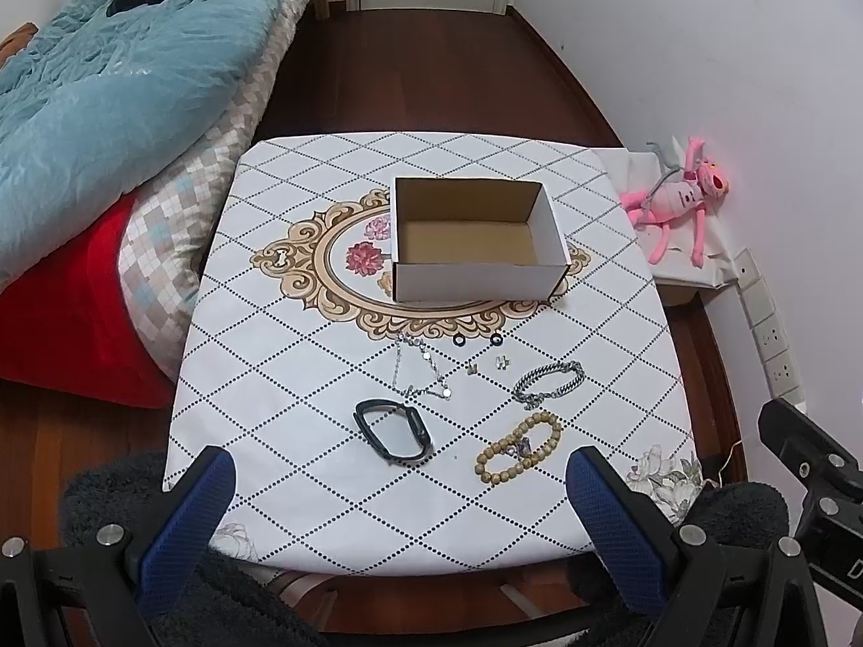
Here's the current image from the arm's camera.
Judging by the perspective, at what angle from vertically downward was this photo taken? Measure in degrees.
27
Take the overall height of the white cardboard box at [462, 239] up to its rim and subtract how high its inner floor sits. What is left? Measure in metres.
0.065
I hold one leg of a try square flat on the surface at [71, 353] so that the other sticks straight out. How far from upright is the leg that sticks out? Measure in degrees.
72
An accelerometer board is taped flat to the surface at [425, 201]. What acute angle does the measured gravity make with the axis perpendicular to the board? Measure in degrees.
82
